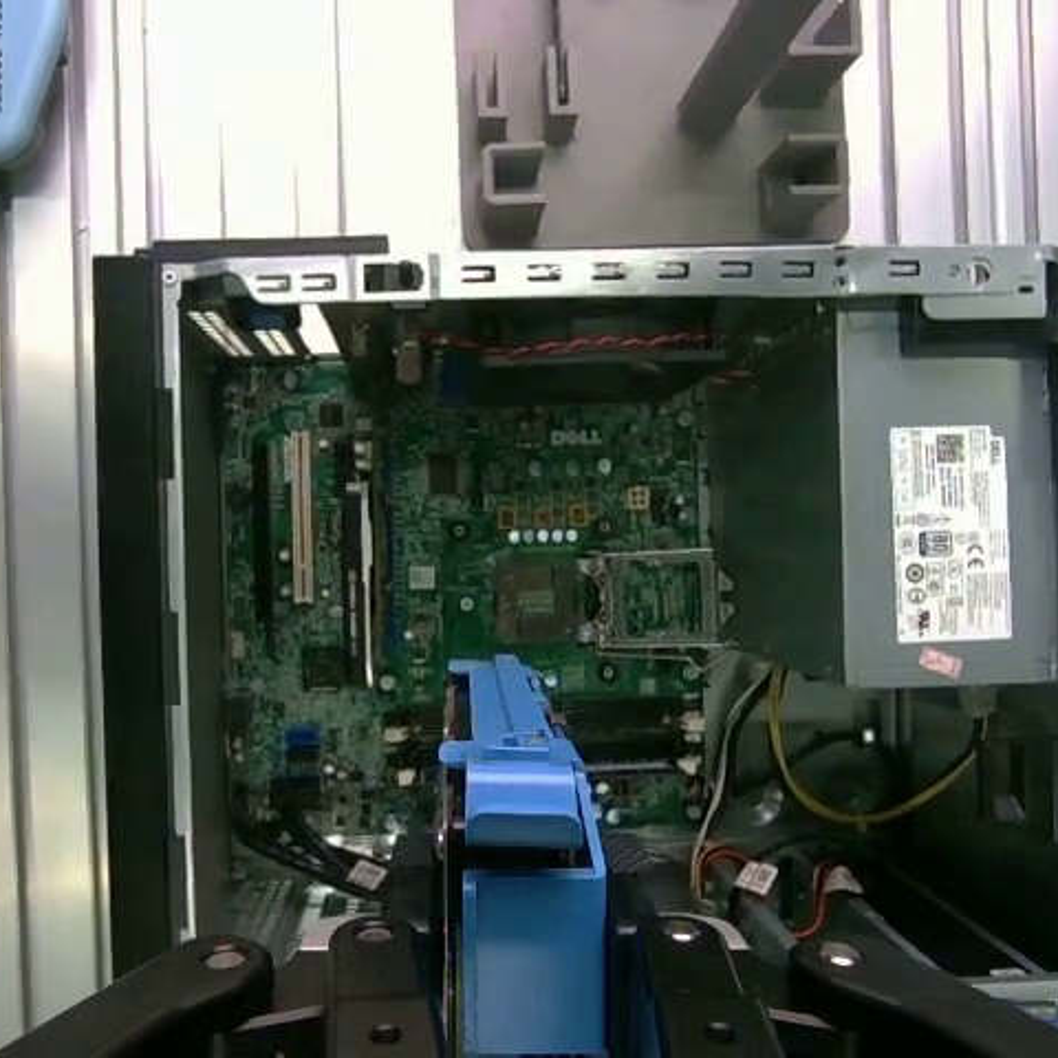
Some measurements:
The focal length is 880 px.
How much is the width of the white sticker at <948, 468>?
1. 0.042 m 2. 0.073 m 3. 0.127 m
1
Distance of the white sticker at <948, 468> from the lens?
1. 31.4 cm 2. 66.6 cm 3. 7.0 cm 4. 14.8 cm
1
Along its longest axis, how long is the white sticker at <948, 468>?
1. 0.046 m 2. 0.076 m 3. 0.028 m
2
